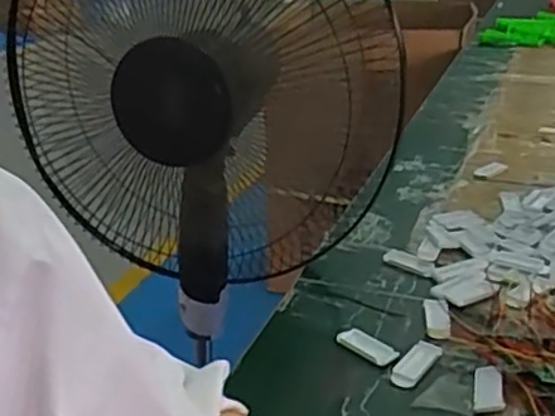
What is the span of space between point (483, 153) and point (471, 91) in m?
0.39

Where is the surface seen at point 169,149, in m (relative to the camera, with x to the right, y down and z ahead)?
(-0.105, -0.057, 0.726)

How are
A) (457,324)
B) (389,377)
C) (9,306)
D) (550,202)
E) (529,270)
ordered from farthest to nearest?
(550,202) > (529,270) > (457,324) > (389,377) > (9,306)

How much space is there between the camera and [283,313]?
0.70 metres

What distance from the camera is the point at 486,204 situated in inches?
35.29

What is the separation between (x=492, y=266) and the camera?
0.75 meters

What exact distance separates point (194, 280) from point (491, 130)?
20.80 inches

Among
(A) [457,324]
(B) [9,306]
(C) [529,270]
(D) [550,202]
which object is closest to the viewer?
(B) [9,306]

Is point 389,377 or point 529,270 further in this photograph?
point 529,270

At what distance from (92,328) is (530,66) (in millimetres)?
1448

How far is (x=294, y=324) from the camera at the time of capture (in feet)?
2.24

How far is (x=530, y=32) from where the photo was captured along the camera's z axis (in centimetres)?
178.1

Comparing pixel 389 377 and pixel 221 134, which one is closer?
pixel 389 377

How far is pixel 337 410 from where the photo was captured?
0.57 metres

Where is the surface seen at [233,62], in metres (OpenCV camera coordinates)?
(-0.046, -0.155, 0.795)

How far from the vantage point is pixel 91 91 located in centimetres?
74.5

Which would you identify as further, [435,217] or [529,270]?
[435,217]

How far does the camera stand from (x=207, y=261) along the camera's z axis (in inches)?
36.66

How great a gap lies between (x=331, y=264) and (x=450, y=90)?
0.77 m

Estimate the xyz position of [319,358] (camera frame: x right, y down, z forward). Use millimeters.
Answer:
(35, 125, 630)

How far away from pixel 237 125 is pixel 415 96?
92.8 cm

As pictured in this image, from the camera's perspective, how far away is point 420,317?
682 mm
